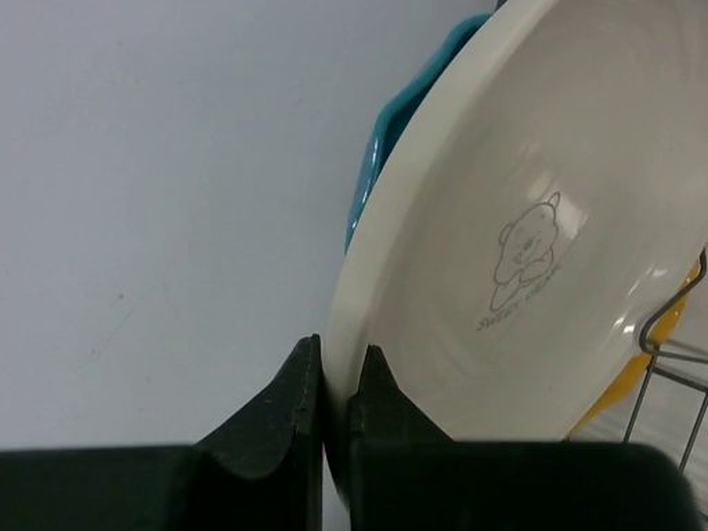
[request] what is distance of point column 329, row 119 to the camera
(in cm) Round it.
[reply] Approximately 36 cm.
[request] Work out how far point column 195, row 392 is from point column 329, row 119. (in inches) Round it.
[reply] Approximately 8 in.
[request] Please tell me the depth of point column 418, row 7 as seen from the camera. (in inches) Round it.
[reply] Approximately 15 in.
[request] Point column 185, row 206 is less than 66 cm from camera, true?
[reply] Yes.
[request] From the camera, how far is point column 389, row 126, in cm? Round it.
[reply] Approximately 20 cm.
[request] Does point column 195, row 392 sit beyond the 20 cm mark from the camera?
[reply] Yes.
